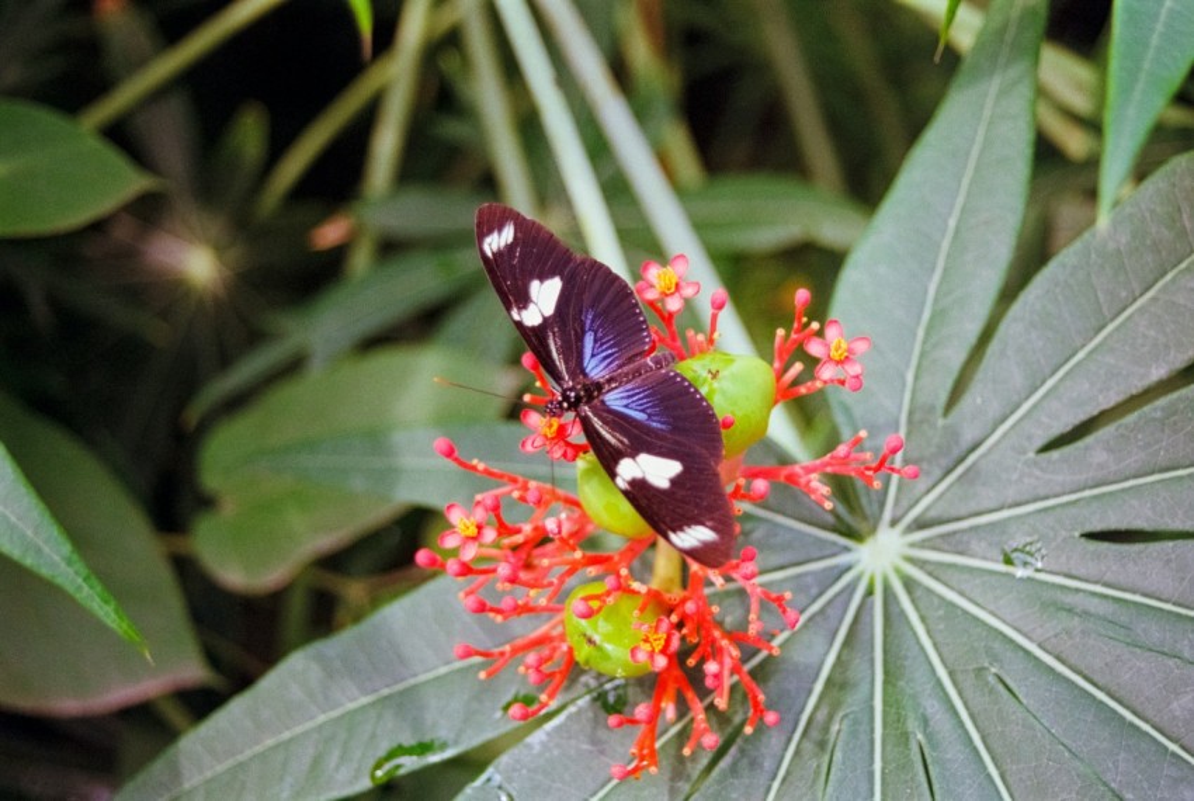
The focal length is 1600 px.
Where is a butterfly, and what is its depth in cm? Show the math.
Position in the image: (614, 381)
Edge pixels: (493, 204), (729, 555)
Apparent span = √((729 - 493)² + (555 - 204)²) = 423 px
True span ≈ 7.0 cm
Depth = focal length · true span / apparent span = 1600 · 7.0 / 423 = 26.5 cm
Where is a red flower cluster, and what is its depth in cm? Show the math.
Position in the image: (622, 606)
Edge pixels: (509, 711), (833, 323)
Apparent span = √((833 - 509)² + (711 - 323)²) = 505 px
True span ≈ 8.4 cm
Depth = focal length · true span / apparent span = 1600 · 8.4 / 505 = 26.6 cm
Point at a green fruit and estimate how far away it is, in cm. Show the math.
Position in the image: (735, 394)
Edge pixels: (710, 352), (762, 437)
Apparent span = √((762 - 710)² + (437 - 352)²) = 100 px
True span ≈ 1.6 cm
Depth = focal length · true span / apparent span = 1600 · 1.6 / 100 = 25.6 cm
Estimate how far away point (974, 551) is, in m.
0.281
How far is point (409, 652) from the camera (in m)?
0.284
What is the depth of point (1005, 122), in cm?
28.5
